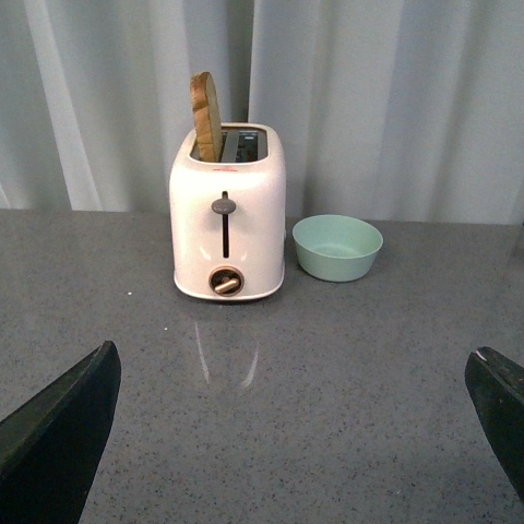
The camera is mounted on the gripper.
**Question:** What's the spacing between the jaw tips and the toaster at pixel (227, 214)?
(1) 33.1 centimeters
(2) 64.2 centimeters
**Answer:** 1

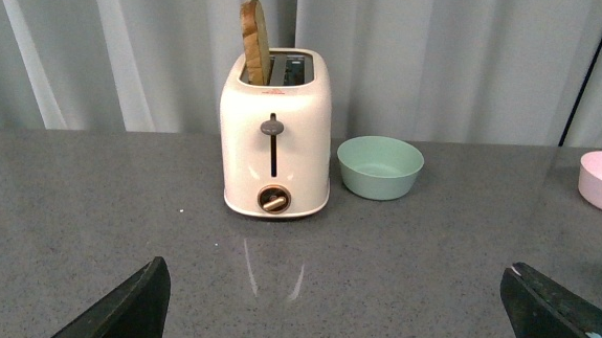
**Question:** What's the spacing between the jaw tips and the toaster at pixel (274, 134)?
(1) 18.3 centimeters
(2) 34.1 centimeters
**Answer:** 2

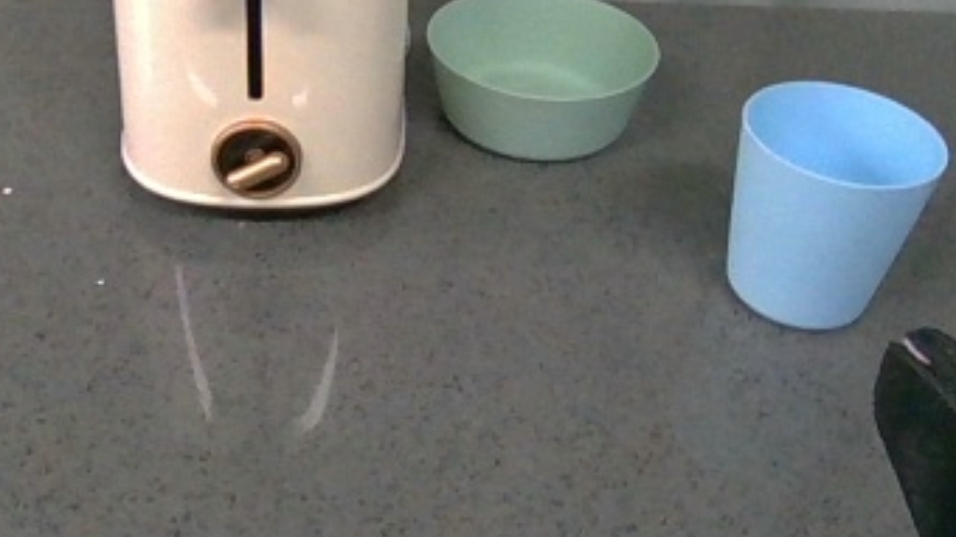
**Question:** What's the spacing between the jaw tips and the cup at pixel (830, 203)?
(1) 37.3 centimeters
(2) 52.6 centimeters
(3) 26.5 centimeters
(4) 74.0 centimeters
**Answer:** 1

